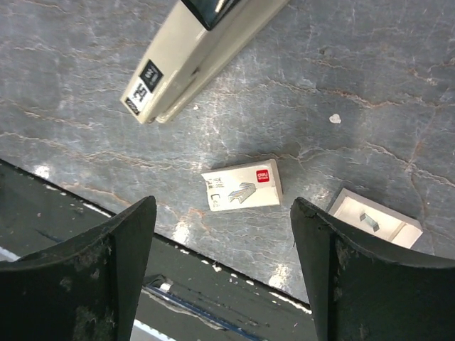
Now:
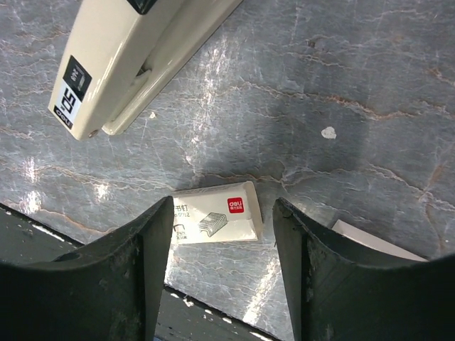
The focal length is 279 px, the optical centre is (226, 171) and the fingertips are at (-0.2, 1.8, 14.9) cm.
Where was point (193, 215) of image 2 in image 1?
[227, 185]
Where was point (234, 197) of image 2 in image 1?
[262, 169]
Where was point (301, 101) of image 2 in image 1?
[314, 94]
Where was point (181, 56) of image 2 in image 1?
[223, 61]
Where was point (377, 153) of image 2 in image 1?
[373, 133]
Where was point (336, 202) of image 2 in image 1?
[341, 174]
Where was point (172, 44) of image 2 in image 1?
[216, 52]
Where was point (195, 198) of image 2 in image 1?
[229, 172]
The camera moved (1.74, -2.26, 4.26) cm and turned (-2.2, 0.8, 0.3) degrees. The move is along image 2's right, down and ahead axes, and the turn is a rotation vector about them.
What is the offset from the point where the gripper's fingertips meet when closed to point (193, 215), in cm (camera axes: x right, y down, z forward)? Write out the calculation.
Same point in image 1: (227, 185)
Lens distortion: small
Corrected for the turn = (227, 185) rotated by (2.2, -0.8, -0.3) degrees = (223, 174)
Shift in y = 174 - 215 = -41 px
Pixels from centre = 174 - 171 = 3 px
Depth = (focal length · move down - pixels from centre · move ahead) / shift = (279 · (-2.26) - 3 · 4.26) / (-41) = (-630.54 - 12.78) / (-41) = -643.32 / (-41) = 15.7 cm
Right of the camera = (x - centre x) · depth / focal length = (193 - 226) · 15.7 / 279 = -1.9 cm
Down from the camera = (y - centre y) · depth / focal length = (215 - 171) · 15.7 / 279 = 2.5 cm
Offset = (right, down, depth) - fingertips = (-1.9, 2.5, 15.7) - (-0.2, 1.8, 14.9) = (-1.7, 0.7, 0.8) cm
If I closed now, would that point be between the fingertips? maybe
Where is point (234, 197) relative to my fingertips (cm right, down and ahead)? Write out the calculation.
Same point in image 1: (262, 169)
Lens distortion: small
Corrected for the turn = (262, 169) rotated by (2.2, -0.8, -0.3) degrees = (258, 158)
Shift in y = 158 - 197 = -39 px
Pixels from centre = 158 - 171 = -13 px
Depth = (focal length · move down - pixels from centre · move ahead) / shift = (279 · (-2.26) - (-13) · 4.26) / (-39) = (-630.54 - (-55.38)) / (-39) = -575.16 / (-39) = 14.7 cm
Right of the camera = (x - centre x) · depth / focal length = (234 - 226) · 14.7 / 279 = 0.4 cm
Down from the camera = (y - centre y) · depth / focal length = (197 - 171) · 14.7 / 279 = 1.4 cm
Offset = (right, down, depth) - fingertips = (0.4, 1.4, 14.7) - (-0.2, 1.8, 14.9) = (0.6, -0.4, -0.2) cm
If I closed now, would that point be between the fingertips? yes
